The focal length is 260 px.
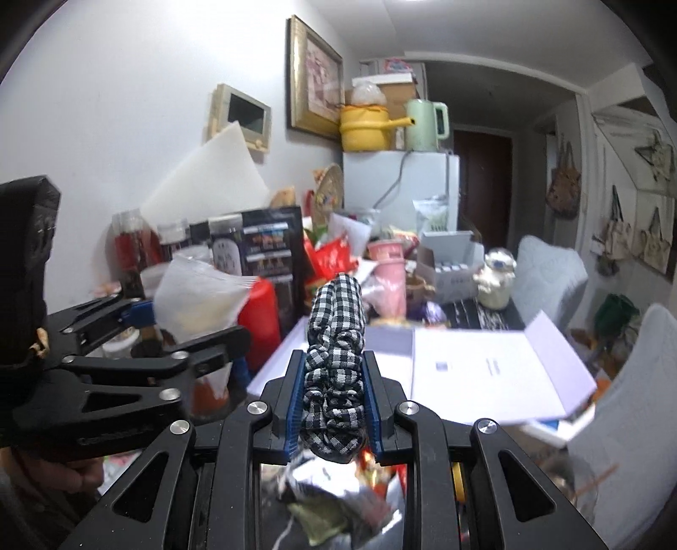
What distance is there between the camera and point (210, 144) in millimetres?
481

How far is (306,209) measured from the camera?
979 mm

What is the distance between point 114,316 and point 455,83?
2626mm

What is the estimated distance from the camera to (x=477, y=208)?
3.28 meters

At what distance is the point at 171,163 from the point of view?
41.8 centimetres

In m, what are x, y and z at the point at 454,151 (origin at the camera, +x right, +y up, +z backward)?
(1.766, 1.997, -3.111)

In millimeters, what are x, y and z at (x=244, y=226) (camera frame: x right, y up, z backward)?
(-169, 120, -470)

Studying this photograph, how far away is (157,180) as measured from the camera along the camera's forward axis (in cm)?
40.0

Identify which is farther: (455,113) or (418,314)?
(455,113)

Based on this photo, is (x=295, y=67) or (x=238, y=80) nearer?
(x=238, y=80)

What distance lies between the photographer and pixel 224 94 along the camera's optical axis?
1.513 ft

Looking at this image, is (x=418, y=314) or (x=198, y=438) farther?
(x=418, y=314)

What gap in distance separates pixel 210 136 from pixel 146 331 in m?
0.44

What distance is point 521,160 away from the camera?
257.2 cm

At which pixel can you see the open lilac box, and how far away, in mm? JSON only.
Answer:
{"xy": [487, 364], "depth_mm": 338}

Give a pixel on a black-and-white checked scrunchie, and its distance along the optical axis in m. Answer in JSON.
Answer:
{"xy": [337, 339], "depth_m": 0.119}

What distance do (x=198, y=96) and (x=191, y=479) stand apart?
2.227ft

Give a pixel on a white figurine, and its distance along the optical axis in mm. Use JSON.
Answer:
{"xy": [495, 279], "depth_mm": 591}

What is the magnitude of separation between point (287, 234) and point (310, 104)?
667 millimetres

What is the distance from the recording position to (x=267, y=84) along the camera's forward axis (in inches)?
24.41
